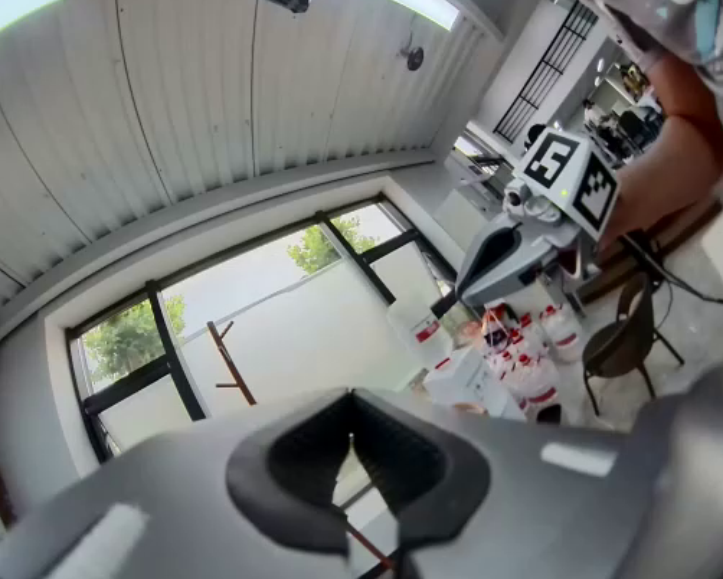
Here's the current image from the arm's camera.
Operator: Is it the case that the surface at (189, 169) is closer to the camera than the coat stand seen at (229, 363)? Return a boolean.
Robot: false
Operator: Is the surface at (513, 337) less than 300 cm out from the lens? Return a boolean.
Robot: true
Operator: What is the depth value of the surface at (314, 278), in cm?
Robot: Looks like 190.7 cm.
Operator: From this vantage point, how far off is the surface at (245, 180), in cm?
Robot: Close to 159.3 cm.
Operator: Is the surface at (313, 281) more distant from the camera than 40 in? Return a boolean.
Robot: true
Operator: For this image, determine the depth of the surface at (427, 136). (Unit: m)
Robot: Looks like 2.713 m.
